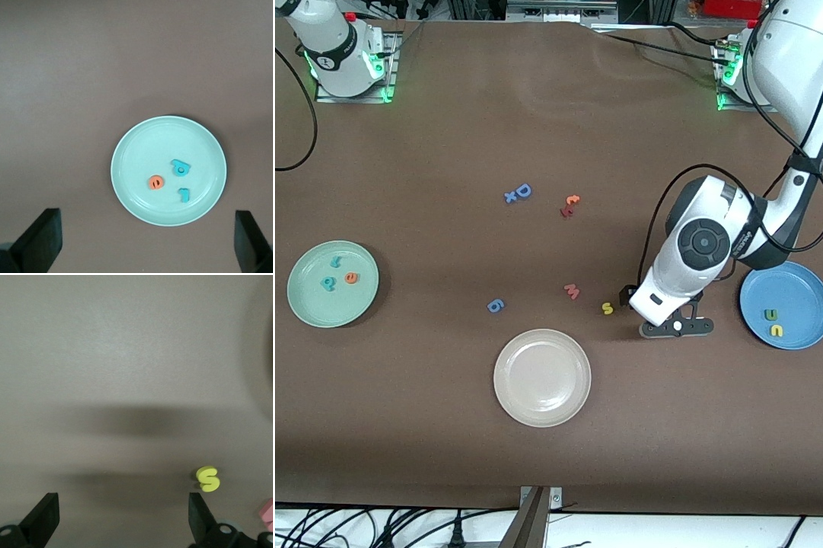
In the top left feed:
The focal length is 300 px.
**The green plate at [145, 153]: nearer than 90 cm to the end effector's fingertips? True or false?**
True.

